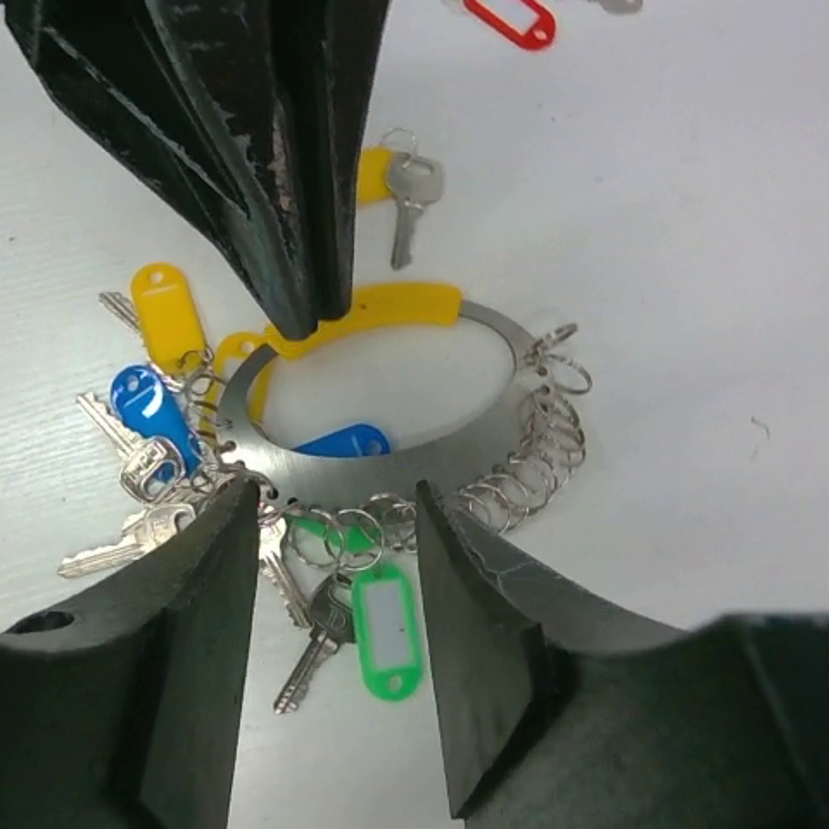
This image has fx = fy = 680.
Q: The blue tag near <145, 406> is fixed in place; which horizontal direction should the green tag near <384, 603> be shifted to reach it?
Options: left | right
A: left
Q: Measured from the blue tag near <145, 406>, is the green tag near <384, 603> up or down in the camera frame?
Options: down | up
A: down
Q: Does 1 cm of forward motion undershoot the green tag near <384, 603>, in terms of where the gripper's fingertips end up?
Options: Yes | No
A: Yes
